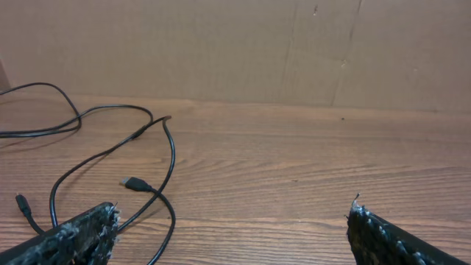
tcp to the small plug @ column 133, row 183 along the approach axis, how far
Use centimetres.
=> 19.6 cm
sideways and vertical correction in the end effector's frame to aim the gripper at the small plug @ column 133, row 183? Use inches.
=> left: 5.6 in; down: 5.4 in
